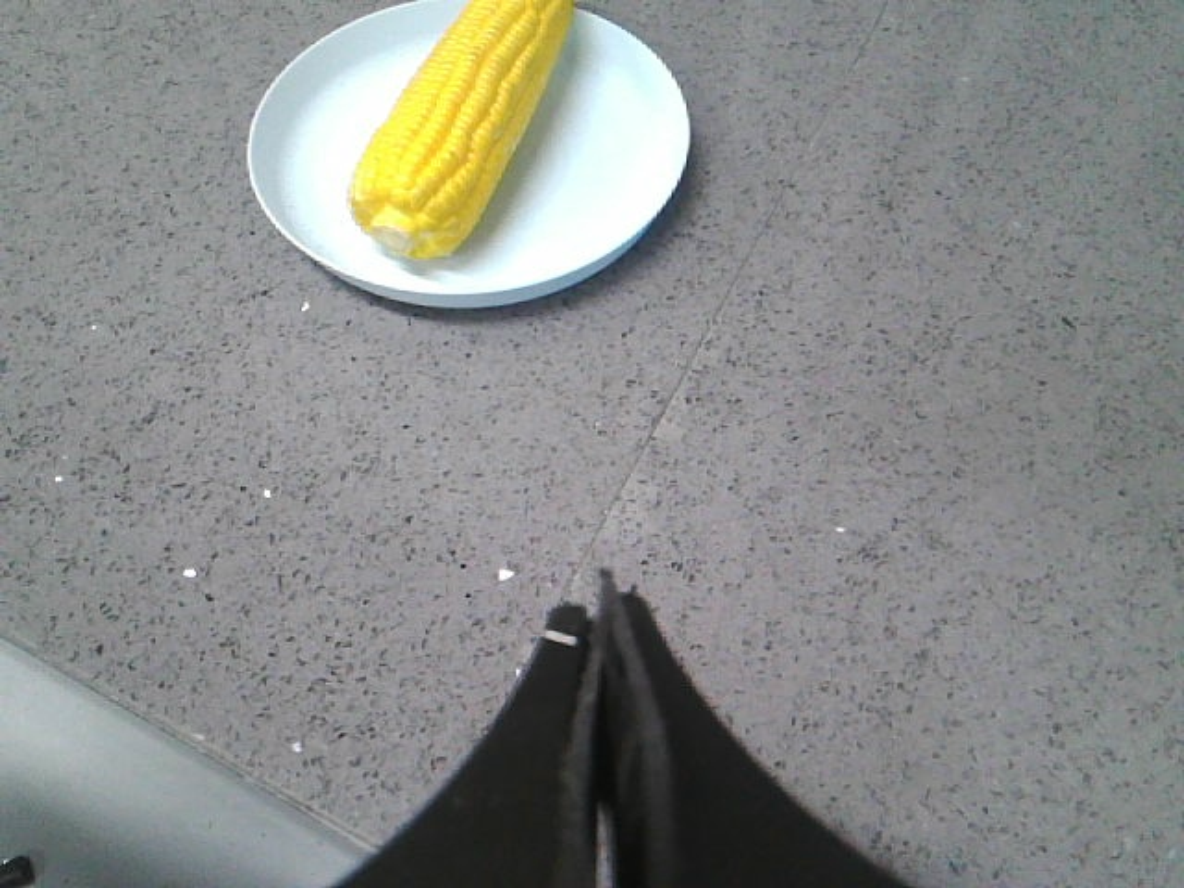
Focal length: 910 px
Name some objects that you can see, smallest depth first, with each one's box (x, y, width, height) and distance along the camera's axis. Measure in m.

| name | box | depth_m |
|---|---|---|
| yellow corn cob | [350, 0, 224, 259] | 0.335 |
| white plate | [248, 0, 442, 307] | 0.406 |

